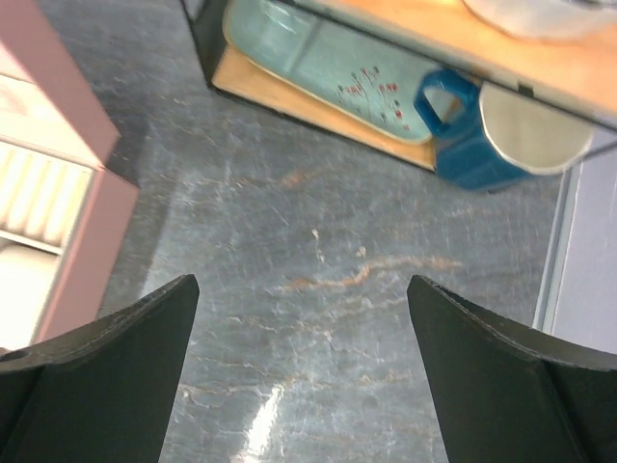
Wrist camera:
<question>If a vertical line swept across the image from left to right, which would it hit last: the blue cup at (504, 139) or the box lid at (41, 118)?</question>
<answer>the blue cup</answer>
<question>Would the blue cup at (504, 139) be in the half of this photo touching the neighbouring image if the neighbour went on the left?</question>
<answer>no</answer>
